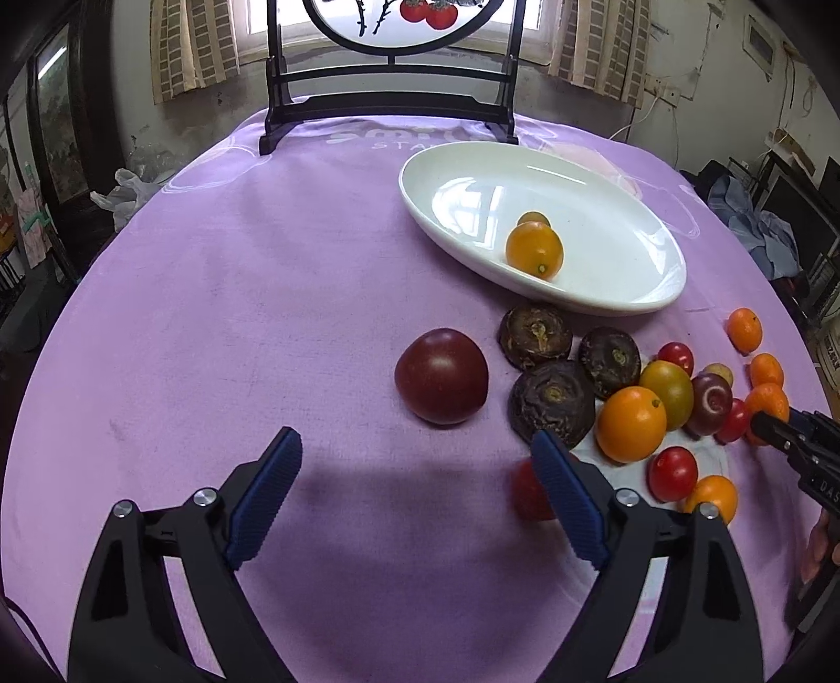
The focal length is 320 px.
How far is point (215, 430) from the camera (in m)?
0.136
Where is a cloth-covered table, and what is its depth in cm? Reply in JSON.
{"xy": [237, 293], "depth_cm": 18.8}
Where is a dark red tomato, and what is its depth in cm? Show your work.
Location: (440, 375)
Opposite edges: (410, 344), (477, 411)
Size in pixels = sqrt((477 - 410)**2 + (411 - 344)**2) = 95 px
True size ~ 4.0 cm
Depth = focal length * true size / size in pixels = 320 * 4.0 / 95 = 13.5 cm
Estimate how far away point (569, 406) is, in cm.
13.3
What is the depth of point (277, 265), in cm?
20.5
